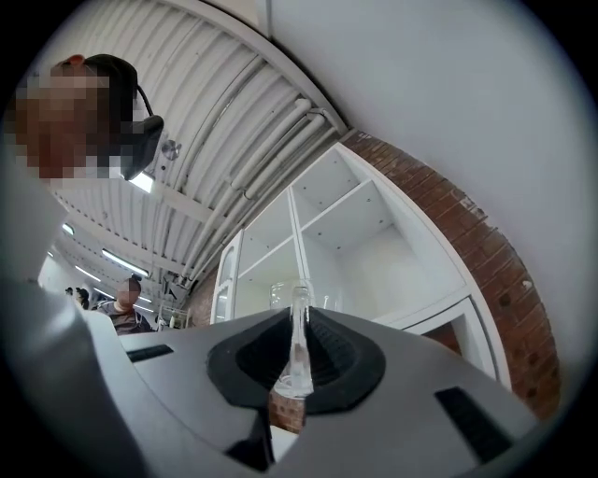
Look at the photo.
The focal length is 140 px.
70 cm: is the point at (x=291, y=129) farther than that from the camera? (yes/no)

Yes

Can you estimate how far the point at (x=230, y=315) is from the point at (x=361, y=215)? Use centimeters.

64.2

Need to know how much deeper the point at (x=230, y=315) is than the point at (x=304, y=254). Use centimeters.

12.5

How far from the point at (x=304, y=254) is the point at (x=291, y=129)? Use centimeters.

137.5

